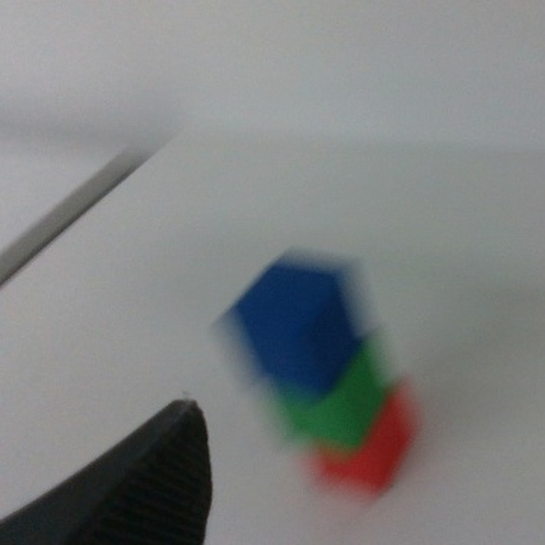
A horizontal line sweeps down the photo from the top edge. Which of the blue cube at 291,311 or the green cube at 330,418 does it touch first? Answer: the blue cube
Looking from the bottom of the picture upward, is the green cube at 330,418 seen later than the blue cube at 291,311? Answer: no
